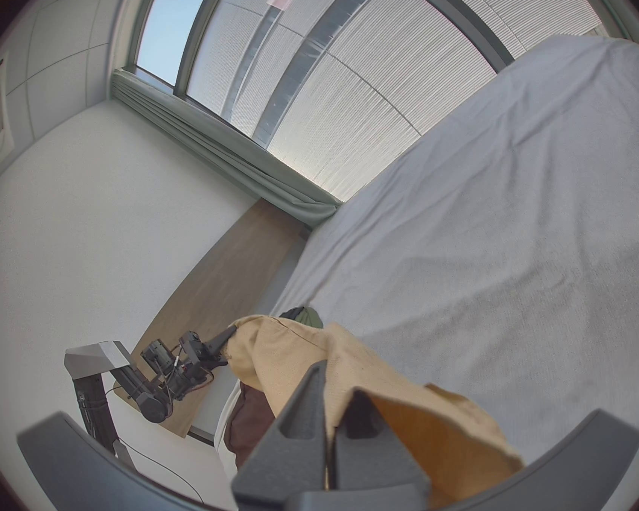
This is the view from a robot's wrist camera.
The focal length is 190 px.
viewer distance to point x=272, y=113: 108.1 centimetres.
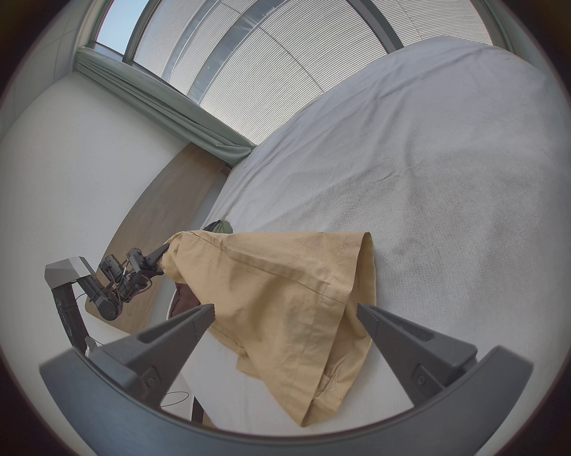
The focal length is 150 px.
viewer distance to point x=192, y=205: 103.1 centimetres.
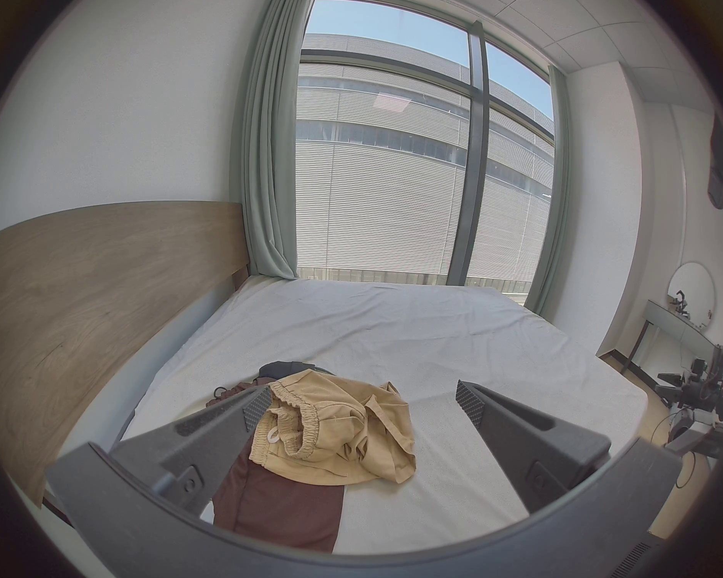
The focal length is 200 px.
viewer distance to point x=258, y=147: 90.8 centimetres.
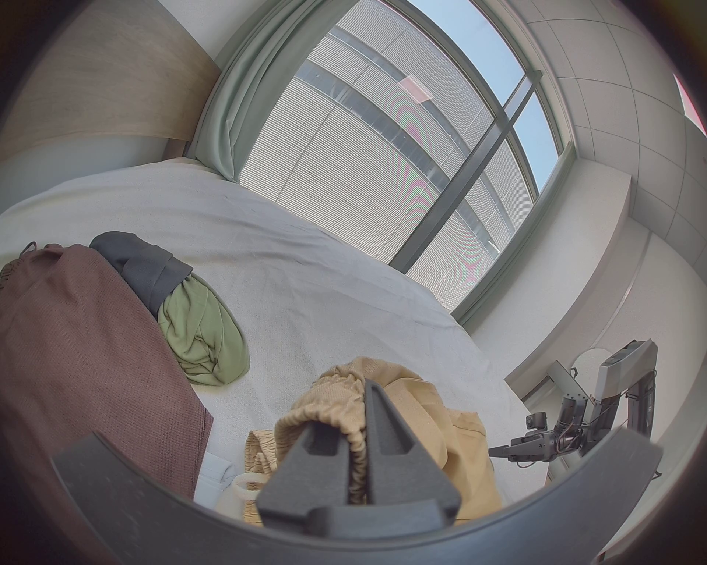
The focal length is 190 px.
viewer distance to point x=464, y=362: 68.7 centimetres.
